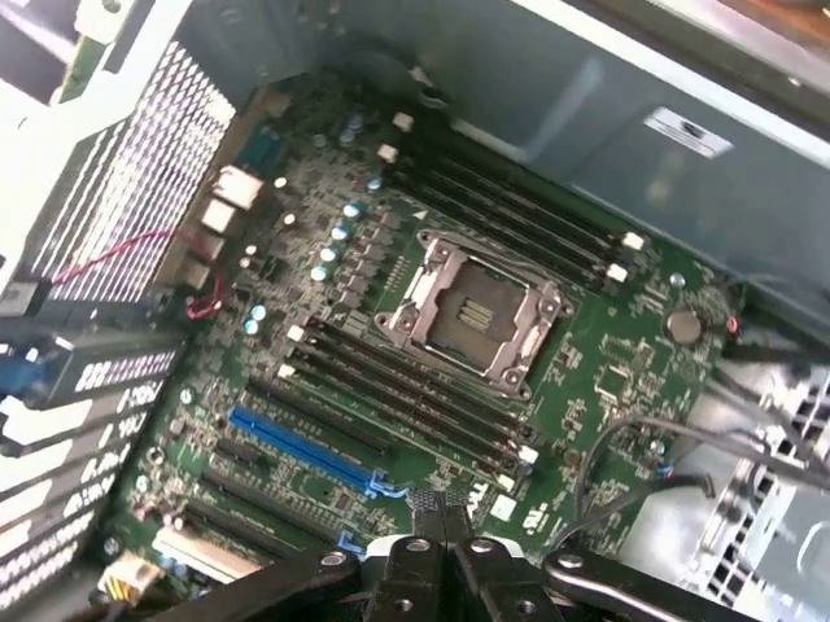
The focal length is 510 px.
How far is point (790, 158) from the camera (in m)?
0.182
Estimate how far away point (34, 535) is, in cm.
24.0
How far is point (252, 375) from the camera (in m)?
0.306
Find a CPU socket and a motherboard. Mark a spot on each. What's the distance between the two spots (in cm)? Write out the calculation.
CPU socket: at (476, 314), depth ≈ 30.6 cm
Motherboard: at (436, 320), depth ≈ 30.4 cm
Gap across the image ≈ 2.4 cm
Depth gap = 30.6 − 30.4 = 0.2 cm
Straight-line distance = √(gap across the image² + depth gap²) = √(2.4² + 0.2²) = 2.4 cm
